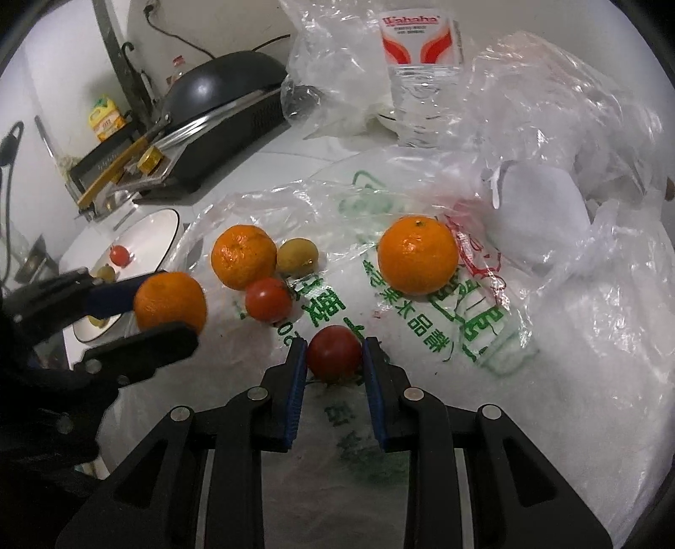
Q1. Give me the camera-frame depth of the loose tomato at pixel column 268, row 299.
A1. Approx. 14.1 cm

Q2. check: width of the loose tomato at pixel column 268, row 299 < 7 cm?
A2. Yep

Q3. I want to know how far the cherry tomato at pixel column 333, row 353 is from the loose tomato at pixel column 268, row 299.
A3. Approx. 5.2 cm

